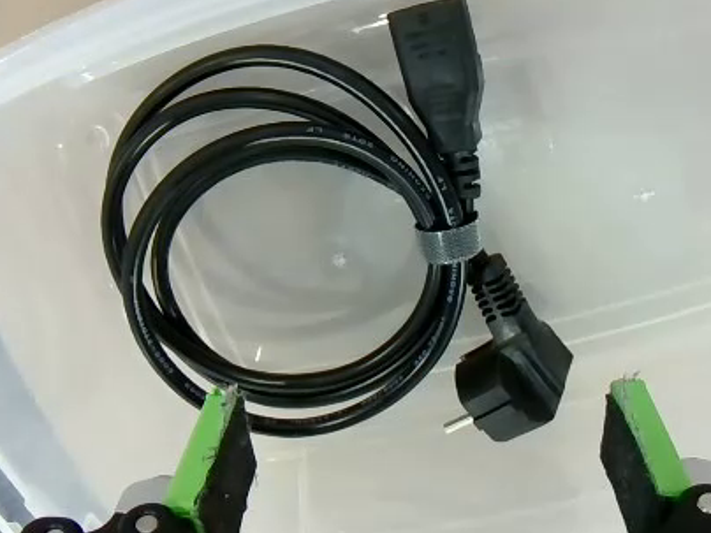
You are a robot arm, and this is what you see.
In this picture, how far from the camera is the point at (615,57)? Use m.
0.19 metres.
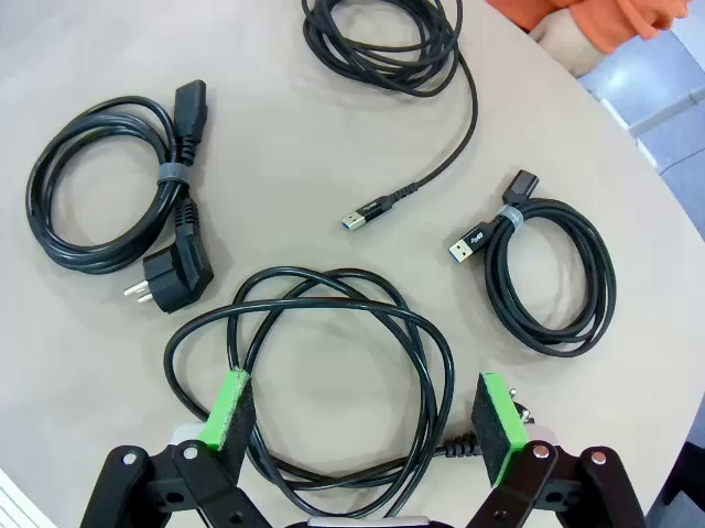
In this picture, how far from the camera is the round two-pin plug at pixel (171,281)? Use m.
0.21 metres.
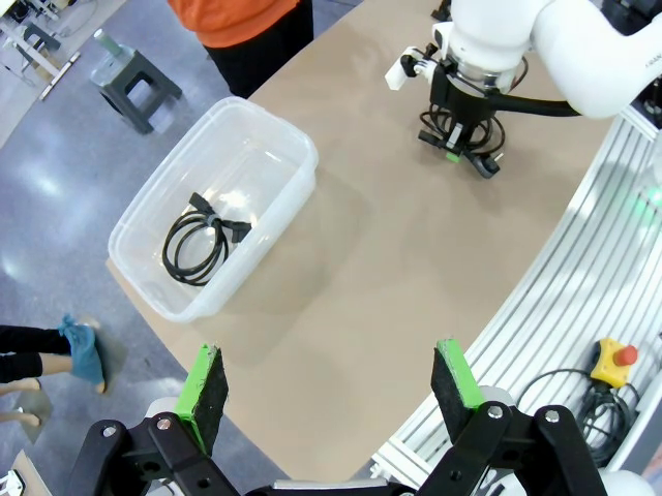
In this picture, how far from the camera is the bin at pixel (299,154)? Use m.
0.57 metres.
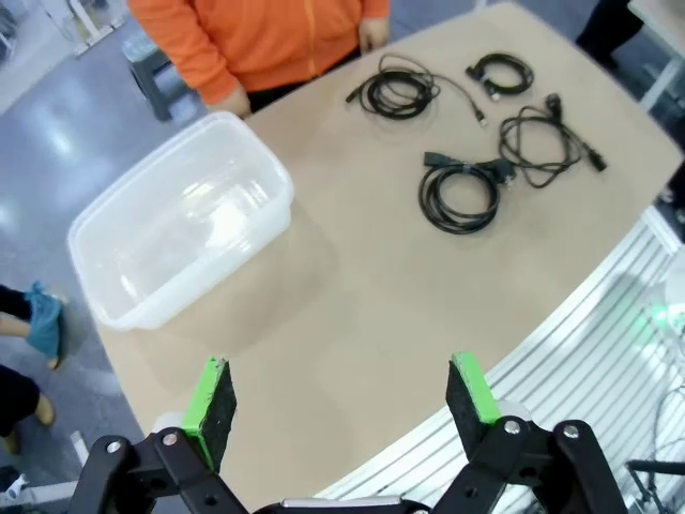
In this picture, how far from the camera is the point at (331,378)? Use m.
0.52 metres.
